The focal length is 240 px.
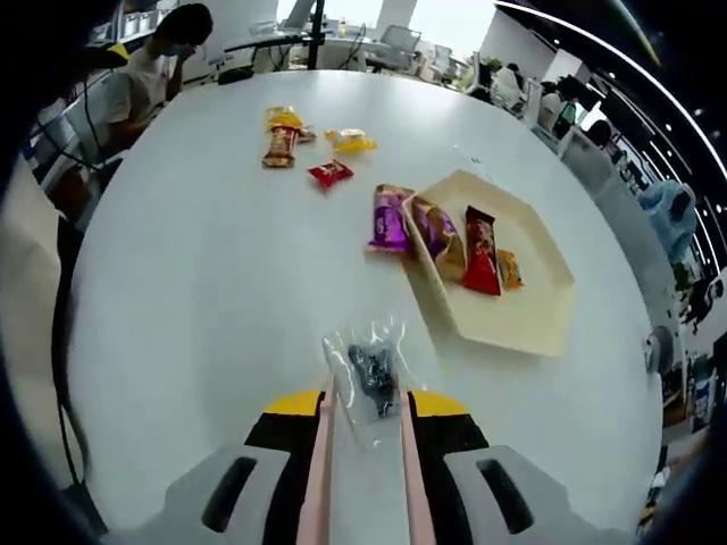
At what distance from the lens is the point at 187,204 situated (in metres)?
0.184

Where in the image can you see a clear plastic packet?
[366,377]

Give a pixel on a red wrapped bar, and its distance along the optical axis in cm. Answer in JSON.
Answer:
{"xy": [482, 252], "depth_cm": 20.1}

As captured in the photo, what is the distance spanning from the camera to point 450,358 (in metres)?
0.168

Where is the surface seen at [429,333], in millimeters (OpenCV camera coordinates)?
(47, 40, 175)

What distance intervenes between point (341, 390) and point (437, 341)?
0.264 feet

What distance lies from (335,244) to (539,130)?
211.2cm

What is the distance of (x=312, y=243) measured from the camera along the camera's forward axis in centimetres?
19.1

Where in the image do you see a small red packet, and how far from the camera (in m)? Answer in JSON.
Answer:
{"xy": [331, 172], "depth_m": 0.220}

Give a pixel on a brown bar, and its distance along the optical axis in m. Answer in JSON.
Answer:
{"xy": [278, 145], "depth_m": 0.229}

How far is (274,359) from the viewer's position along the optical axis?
14.4 centimetres

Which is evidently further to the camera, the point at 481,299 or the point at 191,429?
the point at 481,299

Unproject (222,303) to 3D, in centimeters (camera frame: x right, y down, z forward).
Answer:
(-10.7, 1.7, 15.2)

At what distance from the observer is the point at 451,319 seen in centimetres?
15.3

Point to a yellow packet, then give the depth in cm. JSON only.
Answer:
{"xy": [352, 141], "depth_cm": 23.7}

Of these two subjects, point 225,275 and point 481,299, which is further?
point 481,299

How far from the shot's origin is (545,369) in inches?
7.03

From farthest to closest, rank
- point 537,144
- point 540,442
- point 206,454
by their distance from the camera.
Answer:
point 537,144 > point 540,442 > point 206,454

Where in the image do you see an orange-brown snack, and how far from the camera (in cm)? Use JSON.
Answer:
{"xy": [437, 233], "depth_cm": 18.5}

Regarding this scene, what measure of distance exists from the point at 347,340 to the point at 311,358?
27mm

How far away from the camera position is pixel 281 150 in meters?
0.226

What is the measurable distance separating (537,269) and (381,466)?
0.835 feet

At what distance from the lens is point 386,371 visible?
148 millimetres
